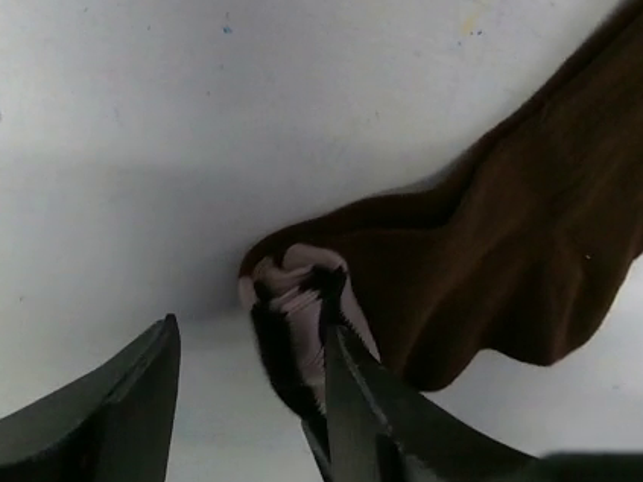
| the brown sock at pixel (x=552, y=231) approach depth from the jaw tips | 0.053 metres. |
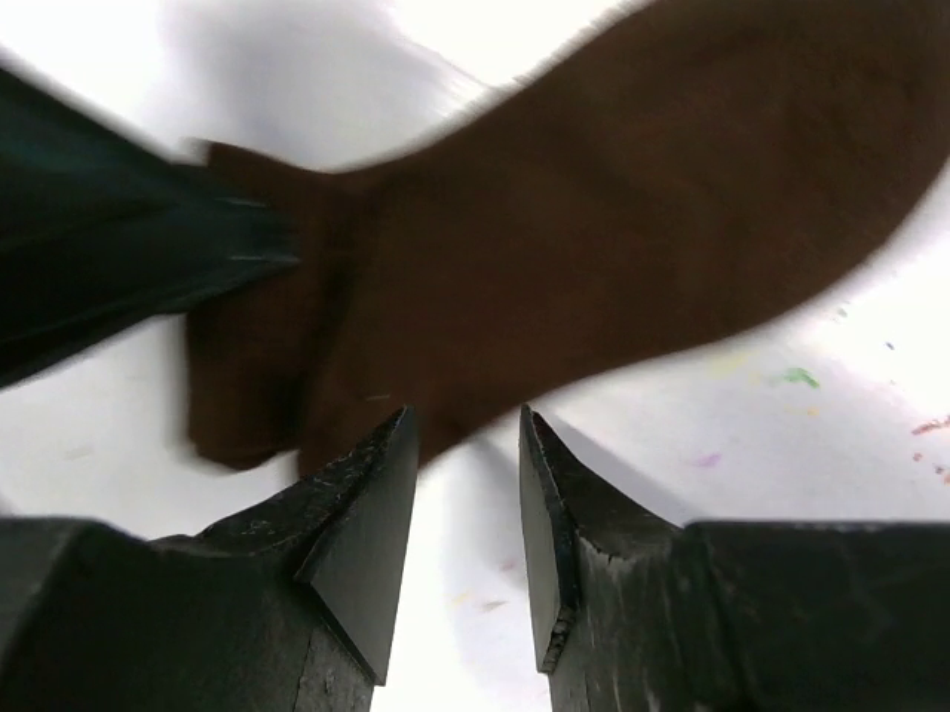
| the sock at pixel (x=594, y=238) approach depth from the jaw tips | 0.039 metres. |
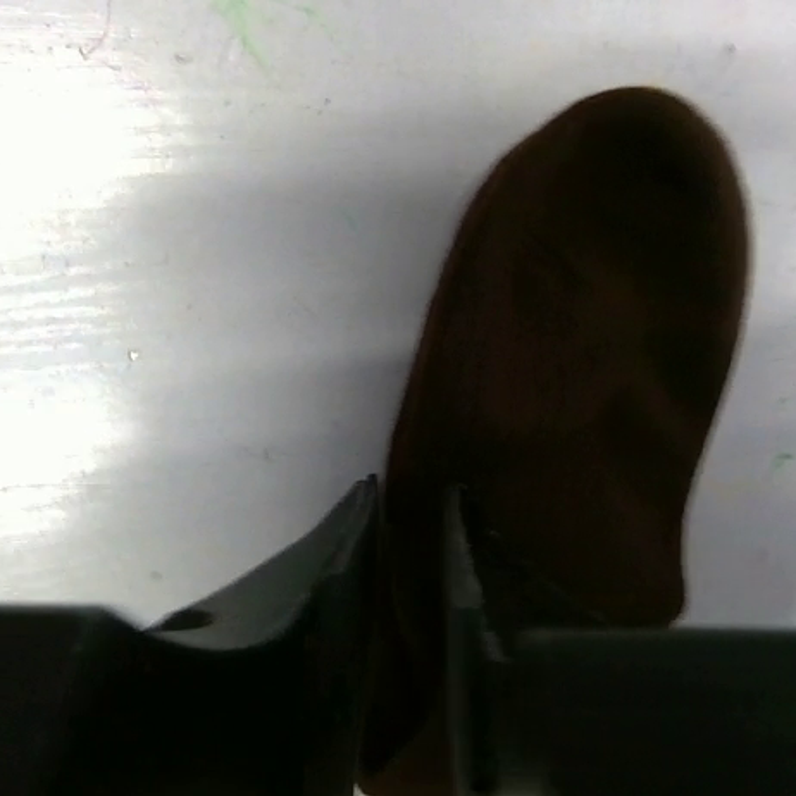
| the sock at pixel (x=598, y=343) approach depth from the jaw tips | 0.035 metres. |
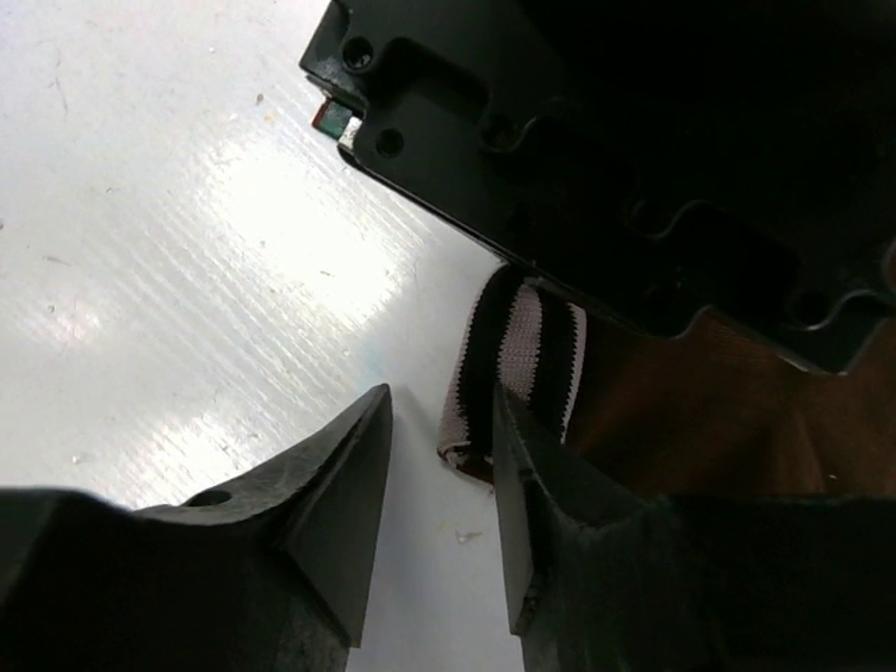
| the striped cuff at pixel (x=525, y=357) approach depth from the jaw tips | 0.008 metres. |
